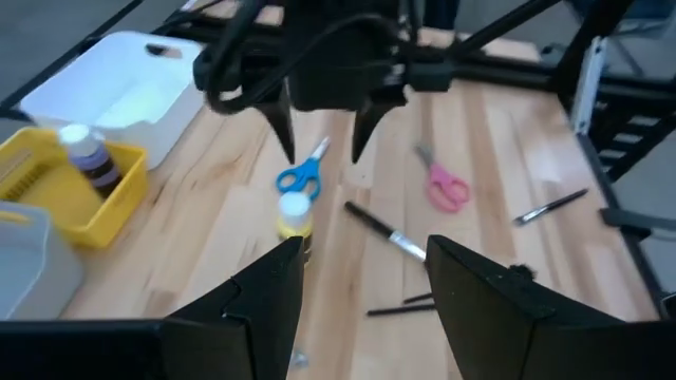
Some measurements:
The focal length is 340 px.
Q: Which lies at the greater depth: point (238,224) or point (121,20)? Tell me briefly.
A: Ranking point (238,224) and point (121,20) by depth, the farther comes out as point (121,20).
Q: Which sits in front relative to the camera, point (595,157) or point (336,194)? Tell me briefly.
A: Weighing point (595,157) against point (336,194) for camera distance, the nearer is point (336,194).
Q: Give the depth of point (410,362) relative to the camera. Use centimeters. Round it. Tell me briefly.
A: The estimated depth of point (410,362) from the camera is 31 cm.
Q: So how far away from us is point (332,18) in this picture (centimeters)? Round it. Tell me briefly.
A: The camera sees point (332,18) at a depth of 20 cm.
